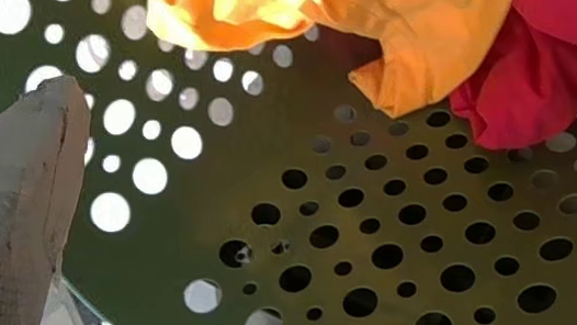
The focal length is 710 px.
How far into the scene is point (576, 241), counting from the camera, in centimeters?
roughly 33.9cm
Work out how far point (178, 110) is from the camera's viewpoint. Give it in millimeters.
roughly 400mm
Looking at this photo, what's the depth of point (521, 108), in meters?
roughly 0.362m
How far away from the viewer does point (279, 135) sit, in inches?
roughly 17.2in
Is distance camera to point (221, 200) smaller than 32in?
yes
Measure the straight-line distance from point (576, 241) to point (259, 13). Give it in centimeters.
roughly 19.1cm
